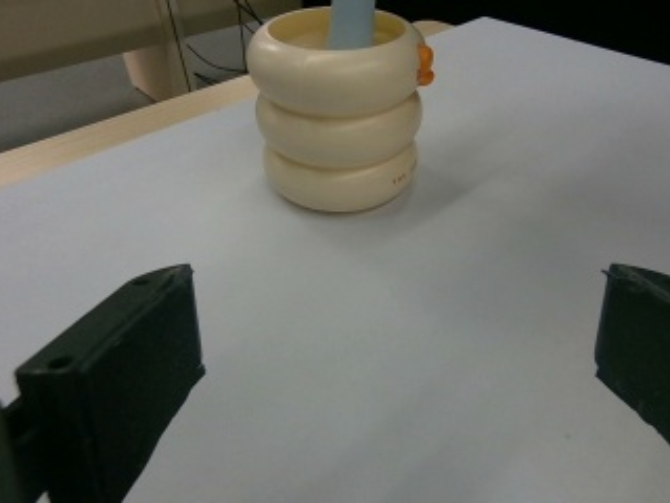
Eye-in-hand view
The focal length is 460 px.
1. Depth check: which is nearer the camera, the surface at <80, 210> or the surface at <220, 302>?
surface at <220, 302>
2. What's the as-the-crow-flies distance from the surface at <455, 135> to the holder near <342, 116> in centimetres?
15.0
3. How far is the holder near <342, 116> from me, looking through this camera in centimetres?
24.4
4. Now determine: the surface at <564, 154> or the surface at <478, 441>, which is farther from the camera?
surface at <564, 154>
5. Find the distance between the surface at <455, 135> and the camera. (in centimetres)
36.0
